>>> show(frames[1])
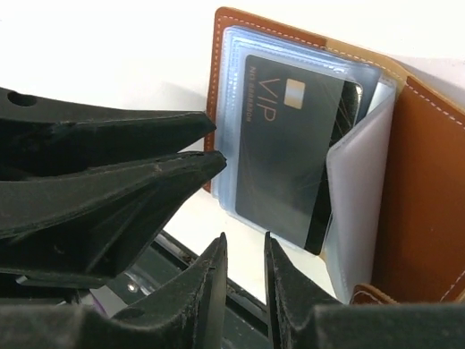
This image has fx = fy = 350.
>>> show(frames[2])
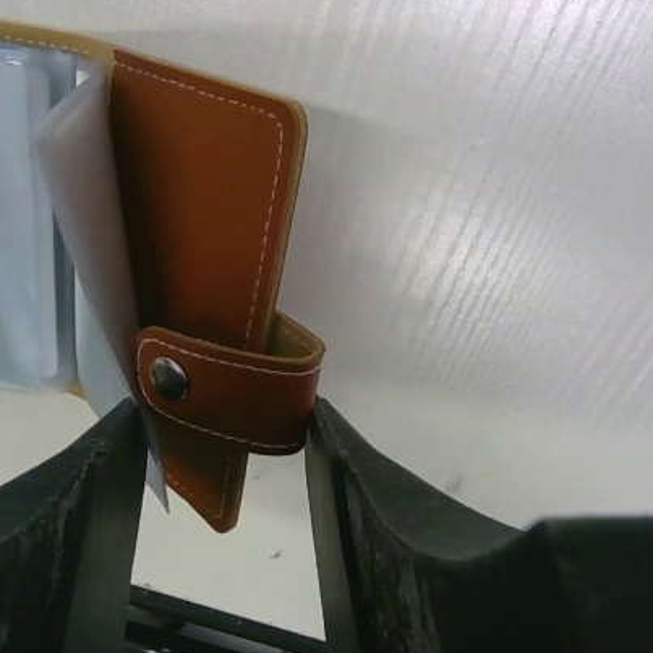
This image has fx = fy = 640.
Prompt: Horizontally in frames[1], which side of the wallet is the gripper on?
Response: left

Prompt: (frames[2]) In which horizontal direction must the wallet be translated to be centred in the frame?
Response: right

